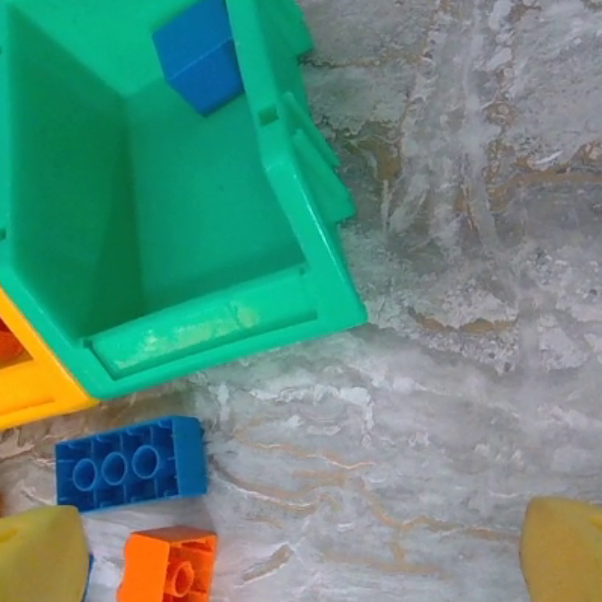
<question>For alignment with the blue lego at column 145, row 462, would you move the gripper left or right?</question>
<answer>Should be left.</answer>
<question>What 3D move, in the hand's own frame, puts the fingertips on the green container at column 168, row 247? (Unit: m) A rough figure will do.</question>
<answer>Move the gripper 0.06 m left, 0.02 m down and 0.20 m forward.</answer>
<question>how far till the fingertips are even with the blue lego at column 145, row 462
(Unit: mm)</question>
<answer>123 mm ahead.</answer>
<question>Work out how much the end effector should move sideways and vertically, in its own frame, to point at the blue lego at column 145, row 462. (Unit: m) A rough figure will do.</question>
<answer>In the gripper's frame, pointing the fingers straight at the blue lego at column 145, row 462 calls for a shift of 0.06 m left and 0.09 m down.</answer>
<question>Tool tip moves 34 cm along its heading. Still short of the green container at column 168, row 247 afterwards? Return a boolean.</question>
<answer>False</answer>
